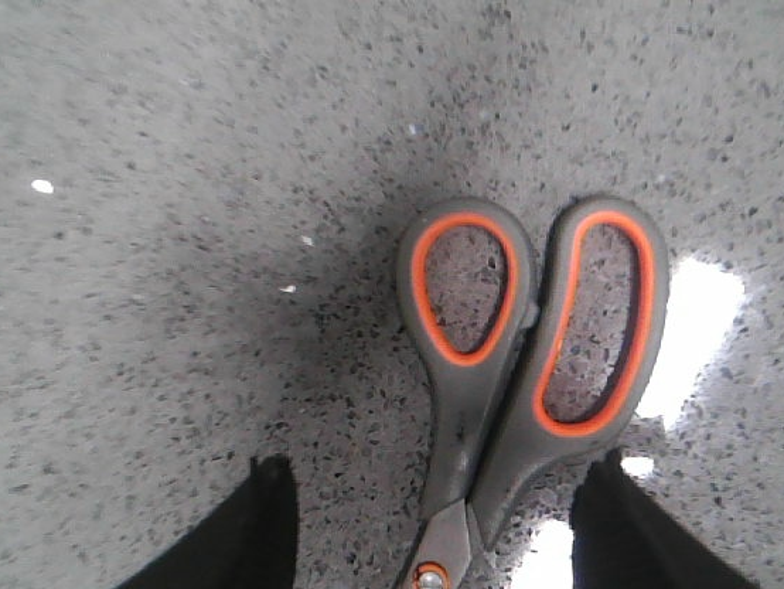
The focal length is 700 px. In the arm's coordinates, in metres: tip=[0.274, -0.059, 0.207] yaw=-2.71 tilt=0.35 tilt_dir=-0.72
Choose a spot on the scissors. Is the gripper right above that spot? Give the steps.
Scissors: pixel (531, 333)
Where the gripper would land: (473, 417)
Gap right in the picture ~ 0.016 m
Gap up in the picture ~ 0.025 m
Picture right, in the arm's axes = (cos(yaw), sin(yaw)) = (cos(-2.71), sin(-2.71)) = (-0.908, -0.418)
Picture up, in the arm's axes = (-sin(yaw), cos(yaw)) = (0.418, -0.908)
Move = gap right * picture right + gap up * picture up = 0.016 * (-0.908, -0.418) + 0.025 * (0.418, -0.908) = (-0.004, -0.029) m
Target = tip + move = (0.274, -0.059) + (-0.004, -0.029) = (0.270, -0.088) m
Distance to move = sqrt((-0.004)**2 + (-0.029)**2) = 0.029 m
Lined up (within 0.02 m)? 0.029 >= 0.02, so no
